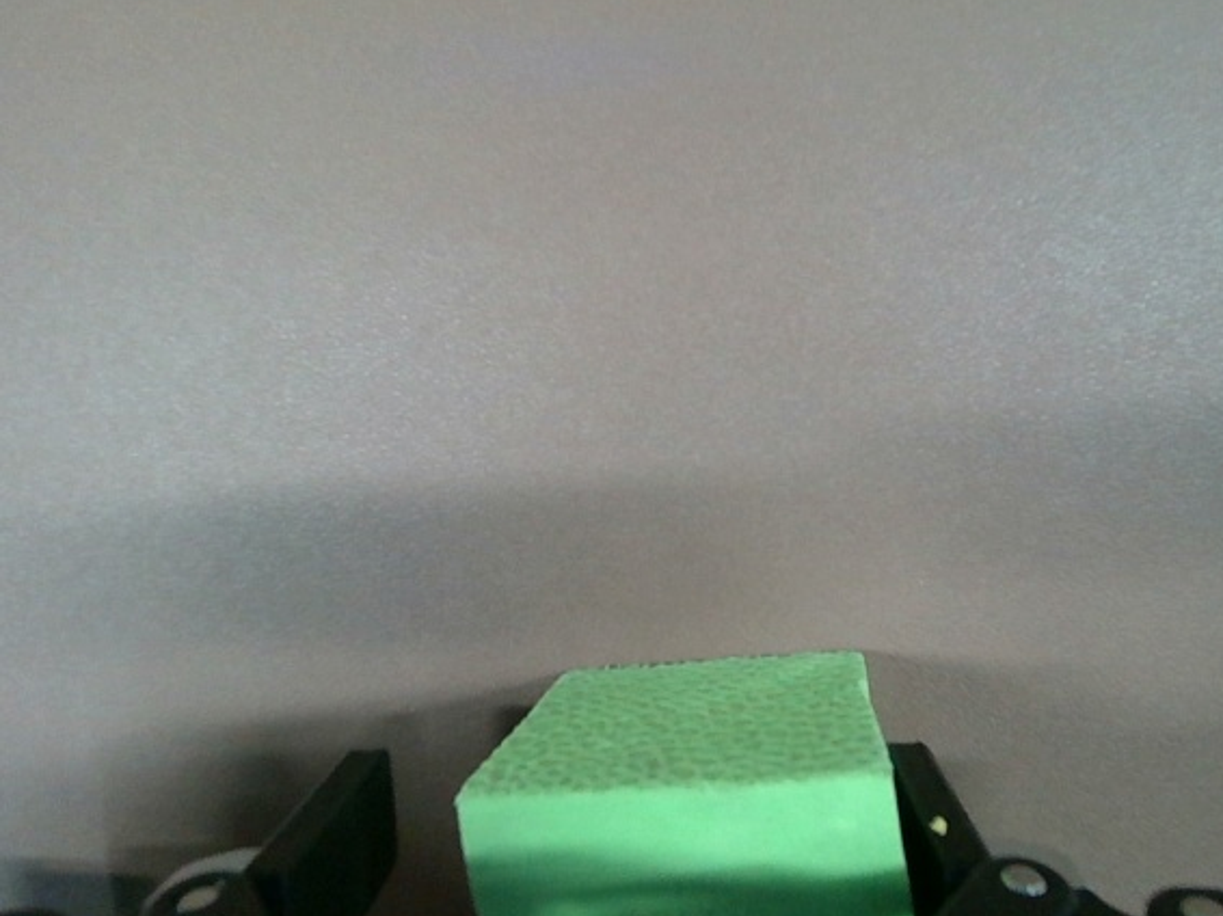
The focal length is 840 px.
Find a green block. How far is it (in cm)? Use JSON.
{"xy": [688, 815], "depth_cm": 10.7}
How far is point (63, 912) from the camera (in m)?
0.186
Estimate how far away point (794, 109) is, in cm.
16.2
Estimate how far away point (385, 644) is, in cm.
17.6
